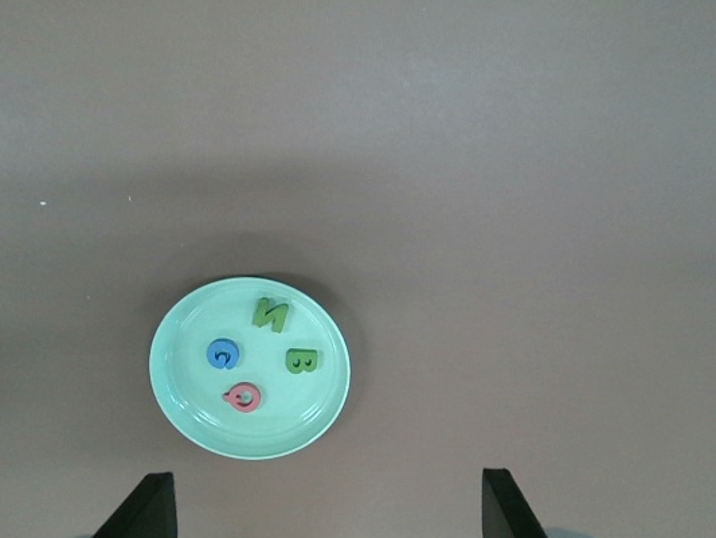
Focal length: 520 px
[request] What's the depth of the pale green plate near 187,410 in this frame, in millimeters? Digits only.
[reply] 536
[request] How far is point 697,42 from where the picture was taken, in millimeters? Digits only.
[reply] 475
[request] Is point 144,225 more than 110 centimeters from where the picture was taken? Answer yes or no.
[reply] no
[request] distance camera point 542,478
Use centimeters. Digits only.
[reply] 58
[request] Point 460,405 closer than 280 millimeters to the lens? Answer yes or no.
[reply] no
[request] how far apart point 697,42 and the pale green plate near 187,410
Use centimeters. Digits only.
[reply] 61
